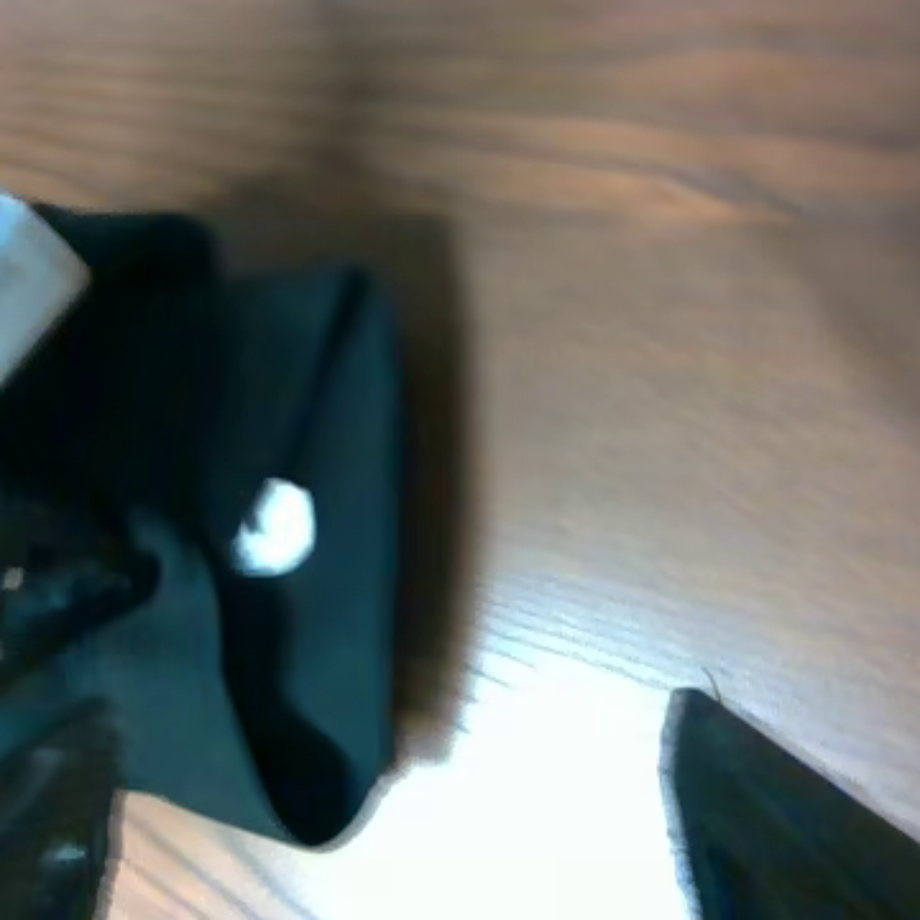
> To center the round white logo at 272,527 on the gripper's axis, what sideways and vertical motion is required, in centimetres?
3.7 cm left, 6.0 cm down
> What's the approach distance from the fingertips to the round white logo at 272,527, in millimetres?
160 mm
